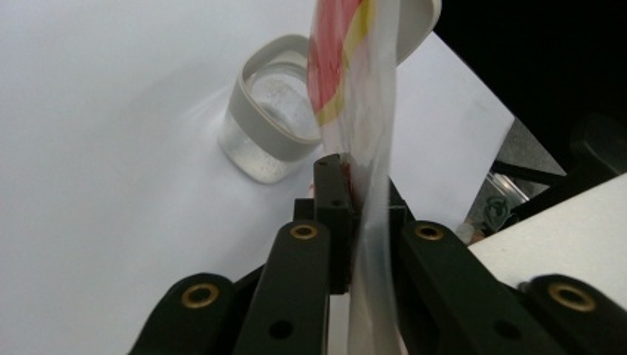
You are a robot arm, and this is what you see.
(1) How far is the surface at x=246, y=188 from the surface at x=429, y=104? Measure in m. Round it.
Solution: Looks like 0.26 m.
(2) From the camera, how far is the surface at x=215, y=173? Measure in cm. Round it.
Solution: The surface at x=215, y=173 sits about 28 cm away.
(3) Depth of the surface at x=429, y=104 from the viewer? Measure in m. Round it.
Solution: 0.40 m, roughly.
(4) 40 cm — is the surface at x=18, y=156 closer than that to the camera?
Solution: Yep.
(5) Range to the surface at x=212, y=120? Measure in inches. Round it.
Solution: 11 in from the camera.
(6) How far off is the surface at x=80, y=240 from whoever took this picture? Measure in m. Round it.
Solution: It's about 0.23 m away.
